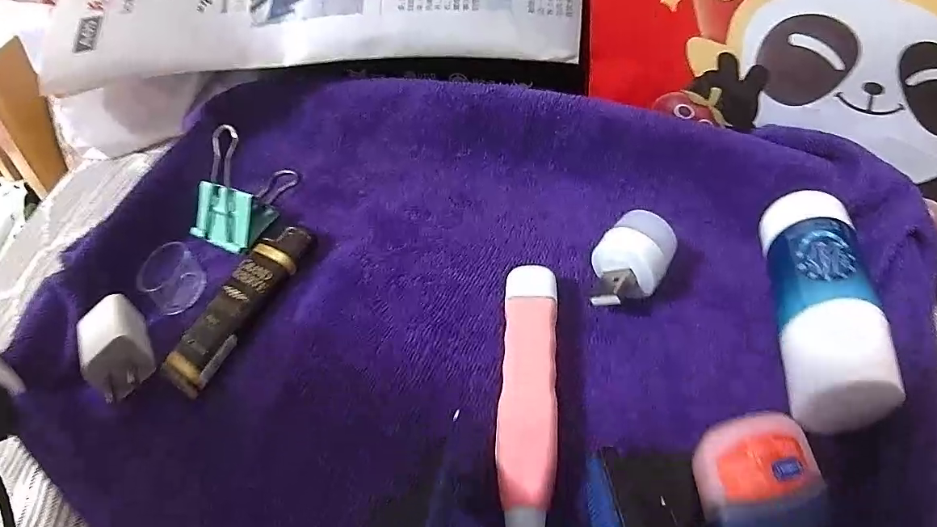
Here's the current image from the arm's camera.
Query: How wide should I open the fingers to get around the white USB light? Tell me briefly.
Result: About 24 millimeters, judging by the image.
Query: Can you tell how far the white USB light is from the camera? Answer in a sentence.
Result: That's 150 millimeters.
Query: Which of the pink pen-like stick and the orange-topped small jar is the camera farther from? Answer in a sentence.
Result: The pink pen-like stick is the more distant one.
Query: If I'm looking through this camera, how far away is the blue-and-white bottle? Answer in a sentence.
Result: The depth is 120 millimeters.
